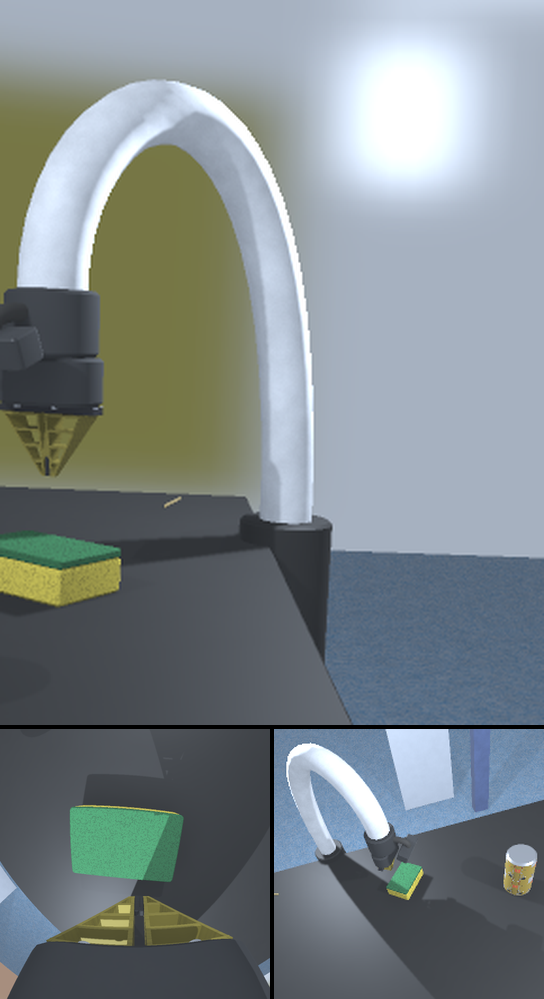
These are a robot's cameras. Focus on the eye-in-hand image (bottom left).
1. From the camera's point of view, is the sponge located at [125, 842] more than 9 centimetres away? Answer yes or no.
yes
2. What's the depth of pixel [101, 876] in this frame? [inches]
7.1 inches
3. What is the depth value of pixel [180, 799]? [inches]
5.6 inches
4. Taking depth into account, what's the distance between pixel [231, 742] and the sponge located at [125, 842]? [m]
0.162 metres
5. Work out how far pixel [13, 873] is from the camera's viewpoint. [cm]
18.6 centimetres
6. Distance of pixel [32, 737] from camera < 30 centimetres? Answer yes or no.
yes
